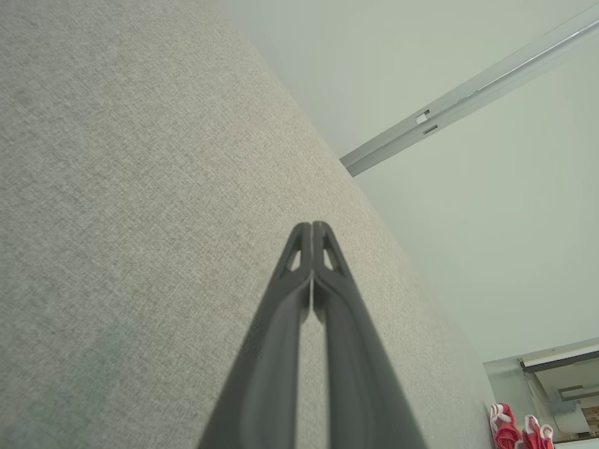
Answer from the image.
Operator: From the camera, how far is the spot at (204,385)?
Robot: 16.0 centimeters
Operator: I'd like the distance from the camera to the spot at (517,25).
Robot: 55.5 centimeters
Operator: please estimate depth for the spot at (88,63)
Robot: 17.5 centimeters
Operator: I need to know: is the spot at (176,170) over 10 centimeters from the camera? Yes or no?
Robot: yes
Operator: How far is the spot at (156,365) from me, looking through this camera?
Robot: 14.6 centimeters
